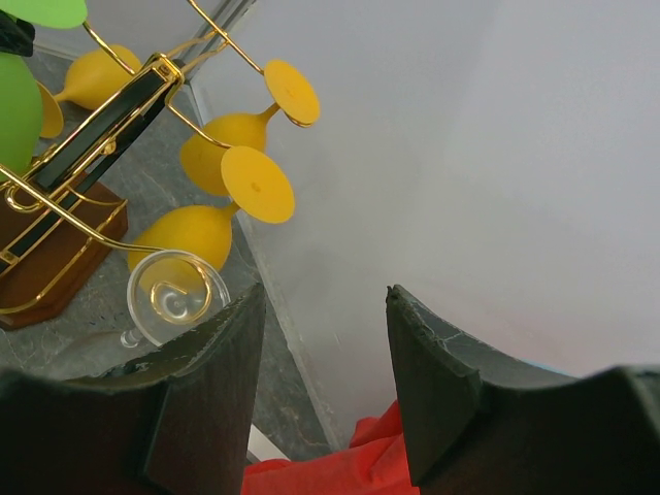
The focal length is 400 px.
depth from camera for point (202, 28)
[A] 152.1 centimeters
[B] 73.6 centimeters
[B]
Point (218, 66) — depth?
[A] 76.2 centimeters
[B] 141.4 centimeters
[A]
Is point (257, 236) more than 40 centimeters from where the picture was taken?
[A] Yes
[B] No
[A]
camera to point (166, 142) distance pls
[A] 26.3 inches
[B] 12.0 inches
[A]
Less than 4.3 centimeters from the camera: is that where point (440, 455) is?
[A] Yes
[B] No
[B]
